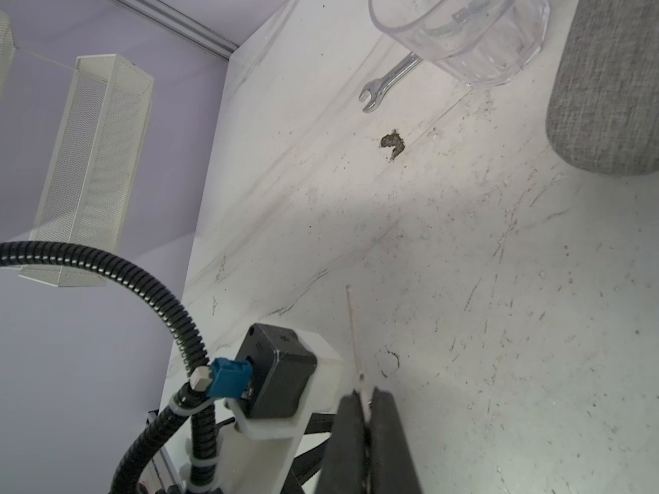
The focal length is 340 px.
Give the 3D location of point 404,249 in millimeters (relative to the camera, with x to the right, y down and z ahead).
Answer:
(60, 1, 262)

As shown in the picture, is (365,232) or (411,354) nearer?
(411,354)

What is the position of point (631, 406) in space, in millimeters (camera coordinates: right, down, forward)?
(136, 67, 144)

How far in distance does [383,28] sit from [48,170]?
64.2 cm

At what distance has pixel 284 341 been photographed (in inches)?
6.63

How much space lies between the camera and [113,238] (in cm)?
55.7

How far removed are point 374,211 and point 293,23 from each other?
359mm

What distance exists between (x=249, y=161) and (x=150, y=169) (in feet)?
0.882

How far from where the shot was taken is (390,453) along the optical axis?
0.237ft

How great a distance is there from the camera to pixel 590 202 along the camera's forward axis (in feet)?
0.539

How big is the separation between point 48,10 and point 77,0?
0.160 ft

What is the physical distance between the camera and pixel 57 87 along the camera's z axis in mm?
596

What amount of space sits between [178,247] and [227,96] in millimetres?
304

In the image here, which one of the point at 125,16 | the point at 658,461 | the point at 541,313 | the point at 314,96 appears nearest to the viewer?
the point at 658,461

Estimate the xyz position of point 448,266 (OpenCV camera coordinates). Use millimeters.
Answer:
(83, 12, 229)

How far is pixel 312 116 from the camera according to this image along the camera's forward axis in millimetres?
407

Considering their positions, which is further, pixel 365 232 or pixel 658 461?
pixel 365 232

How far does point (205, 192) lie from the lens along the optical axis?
27.24 inches

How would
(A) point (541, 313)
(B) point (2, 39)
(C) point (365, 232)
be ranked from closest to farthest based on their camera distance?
(A) point (541, 313) < (C) point (365, 232) < (B) point (2, 39)

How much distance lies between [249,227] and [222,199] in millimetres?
142

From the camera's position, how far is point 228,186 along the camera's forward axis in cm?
60.1

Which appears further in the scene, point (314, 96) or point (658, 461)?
point (314, 96)

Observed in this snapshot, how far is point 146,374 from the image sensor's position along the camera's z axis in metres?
0.717
